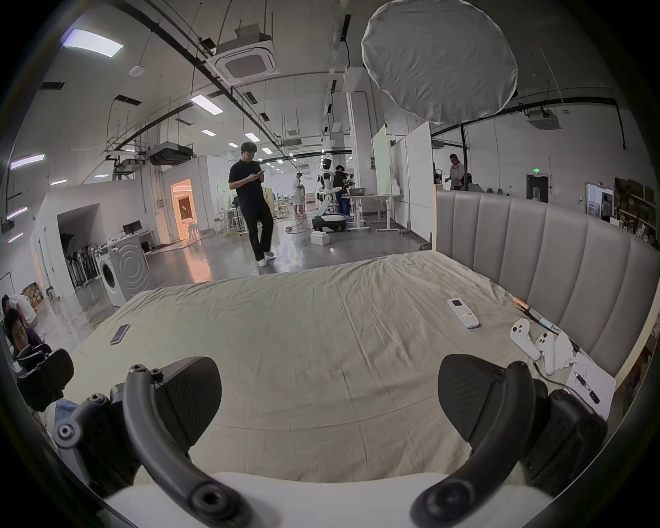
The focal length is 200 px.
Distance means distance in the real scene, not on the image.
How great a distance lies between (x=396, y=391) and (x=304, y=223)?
5.260 m

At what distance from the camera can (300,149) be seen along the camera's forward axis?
255.95 inches

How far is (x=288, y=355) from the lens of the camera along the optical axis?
0.453 m

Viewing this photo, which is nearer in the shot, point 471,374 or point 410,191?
point 471,374

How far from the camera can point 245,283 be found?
0.892m

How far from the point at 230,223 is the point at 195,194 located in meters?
1.837

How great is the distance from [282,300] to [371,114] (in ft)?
20.898

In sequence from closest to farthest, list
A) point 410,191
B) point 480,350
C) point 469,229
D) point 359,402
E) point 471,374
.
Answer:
point 471,374 < point 359,402 < point 480,350 < point 469,229 < point 410,191

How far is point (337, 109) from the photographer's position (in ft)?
17.959

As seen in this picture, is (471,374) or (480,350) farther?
(480,350)

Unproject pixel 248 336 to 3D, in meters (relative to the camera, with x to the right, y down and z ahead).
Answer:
(-0.245, 0.216, 0.530)

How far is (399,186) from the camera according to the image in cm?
352.9

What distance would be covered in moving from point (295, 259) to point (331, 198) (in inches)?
71.02

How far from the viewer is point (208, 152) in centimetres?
572.2

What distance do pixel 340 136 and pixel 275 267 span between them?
6063mm

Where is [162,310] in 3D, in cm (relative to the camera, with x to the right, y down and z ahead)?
(-78.7, 21.7, 67.4)

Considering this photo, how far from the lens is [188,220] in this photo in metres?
5.964

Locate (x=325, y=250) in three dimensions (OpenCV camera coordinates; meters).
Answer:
(-0.069, -0.216, 2.970)

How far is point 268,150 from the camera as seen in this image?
6381mm

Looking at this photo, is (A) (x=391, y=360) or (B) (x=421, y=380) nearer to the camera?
(B) (x=421, y=380)

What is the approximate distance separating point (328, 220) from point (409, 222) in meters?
1.584

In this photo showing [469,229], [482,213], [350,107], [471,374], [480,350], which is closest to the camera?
[471,374]

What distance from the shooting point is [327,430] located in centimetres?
26.4
